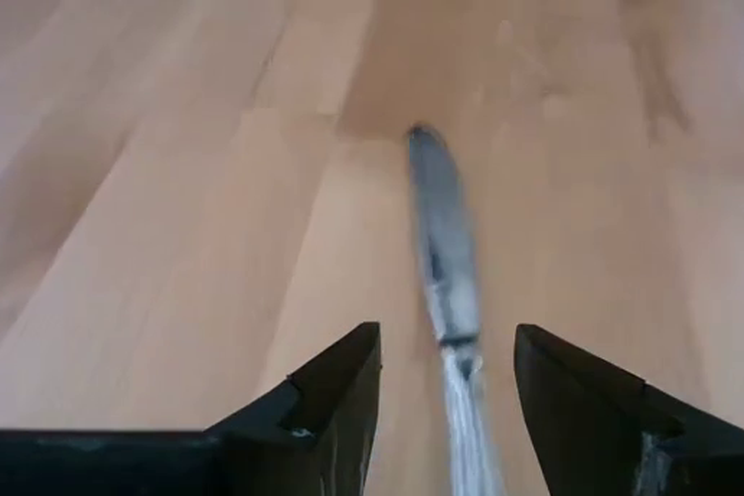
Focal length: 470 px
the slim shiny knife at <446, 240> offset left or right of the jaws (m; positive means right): 0.01
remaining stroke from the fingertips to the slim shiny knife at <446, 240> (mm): 79
